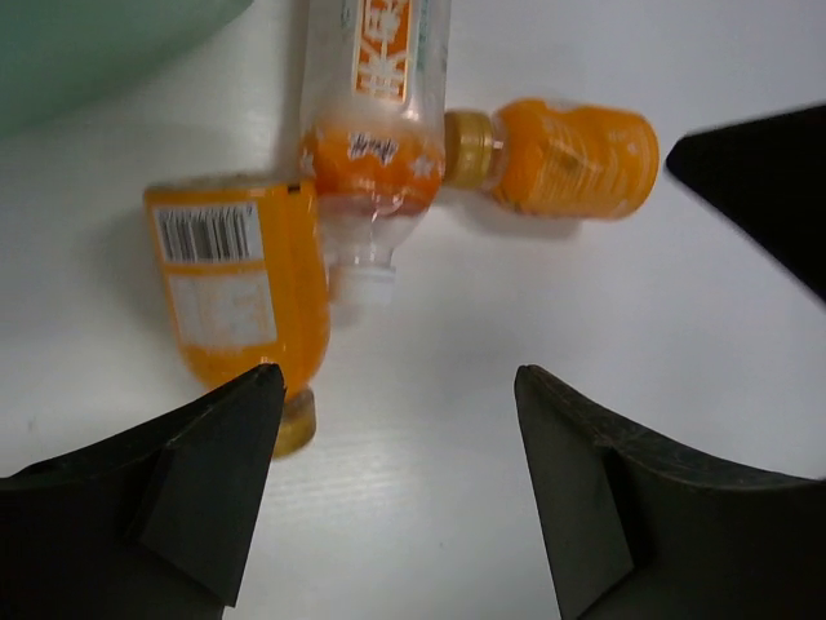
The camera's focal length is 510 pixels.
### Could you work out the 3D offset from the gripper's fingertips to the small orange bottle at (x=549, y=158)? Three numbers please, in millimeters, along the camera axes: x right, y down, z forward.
[72, -95, 101]

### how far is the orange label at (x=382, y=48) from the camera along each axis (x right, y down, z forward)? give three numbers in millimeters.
[-14, -109, 203]

